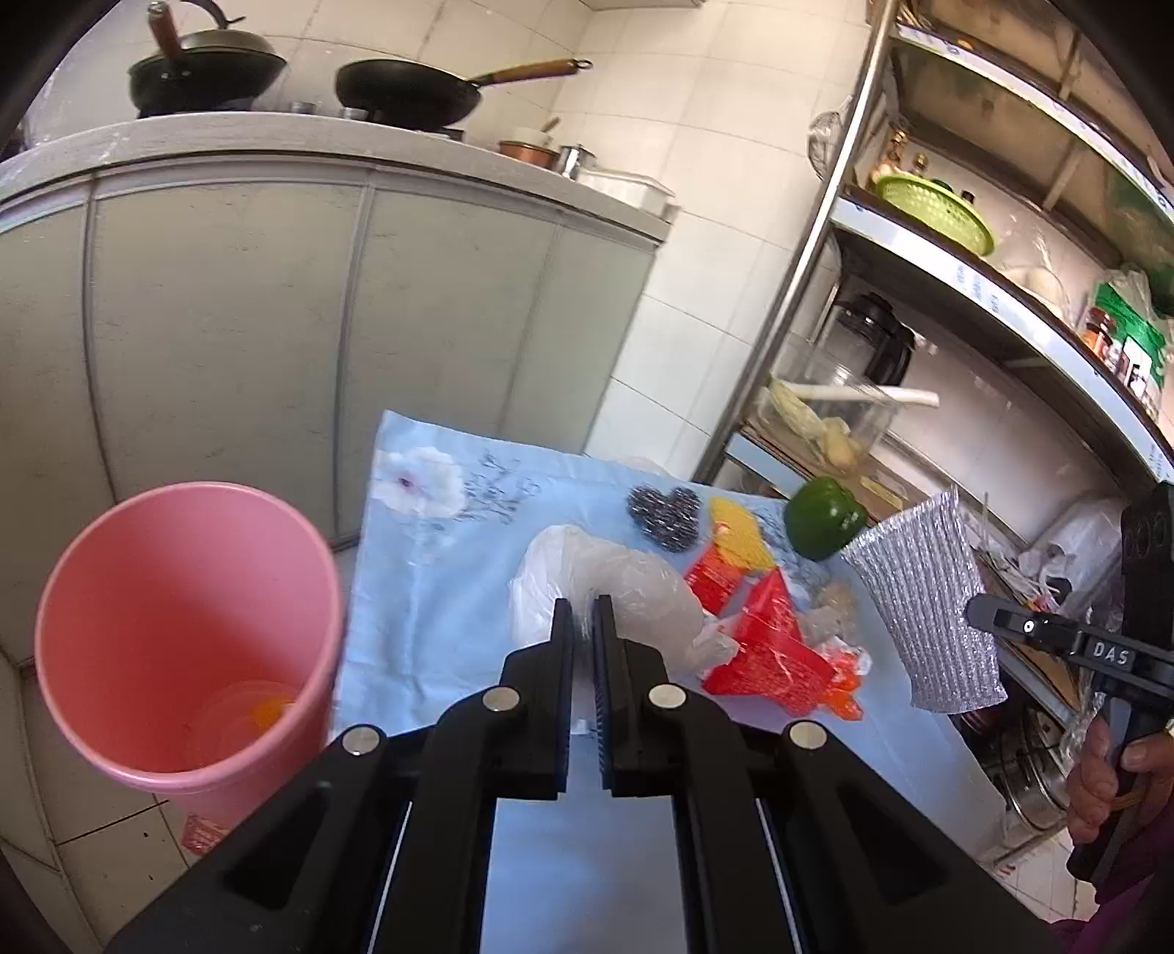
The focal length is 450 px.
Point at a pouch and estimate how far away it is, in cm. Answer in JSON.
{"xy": [929, 595], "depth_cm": 19.8}
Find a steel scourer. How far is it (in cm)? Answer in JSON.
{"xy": [665, 514], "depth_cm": 37.5}
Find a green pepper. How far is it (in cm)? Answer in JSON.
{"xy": [822, 518], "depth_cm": 42.3}
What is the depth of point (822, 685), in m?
0.258
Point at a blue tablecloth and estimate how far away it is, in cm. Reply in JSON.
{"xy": [434, 588], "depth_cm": 26.8}
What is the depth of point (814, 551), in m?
0.442
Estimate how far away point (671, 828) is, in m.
0.185
